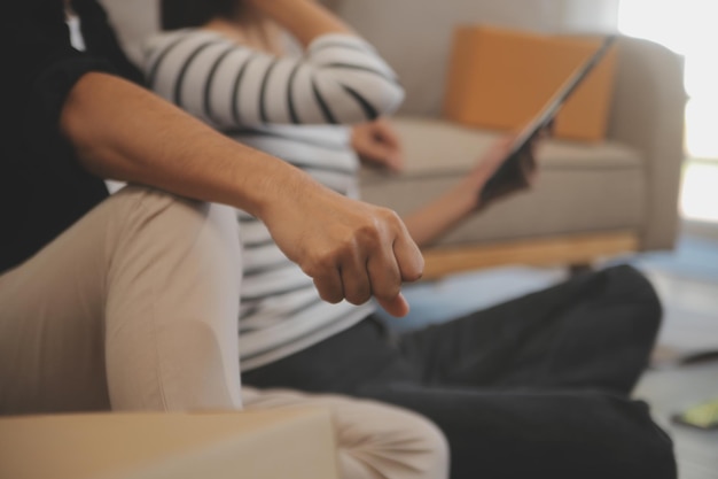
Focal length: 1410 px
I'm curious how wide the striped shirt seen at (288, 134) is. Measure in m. 0.36
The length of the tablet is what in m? 0.28
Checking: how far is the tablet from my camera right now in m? 1.83
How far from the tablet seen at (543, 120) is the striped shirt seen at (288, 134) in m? 0.33
